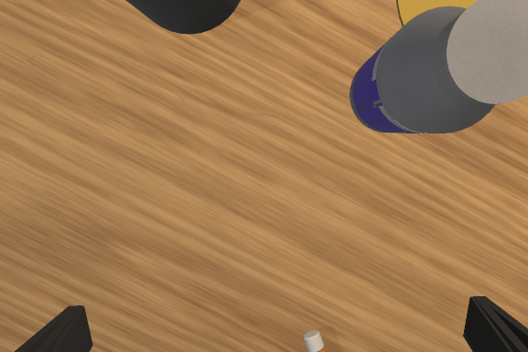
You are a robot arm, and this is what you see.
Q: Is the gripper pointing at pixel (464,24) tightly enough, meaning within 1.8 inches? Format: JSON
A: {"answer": false}
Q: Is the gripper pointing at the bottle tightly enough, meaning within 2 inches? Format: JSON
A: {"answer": false}
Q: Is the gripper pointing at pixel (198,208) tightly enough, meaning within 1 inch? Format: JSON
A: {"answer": false}
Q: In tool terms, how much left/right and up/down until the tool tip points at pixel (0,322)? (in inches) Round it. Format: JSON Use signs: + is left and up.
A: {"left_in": 8, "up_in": -5}
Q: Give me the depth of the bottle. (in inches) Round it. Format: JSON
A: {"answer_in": 5}
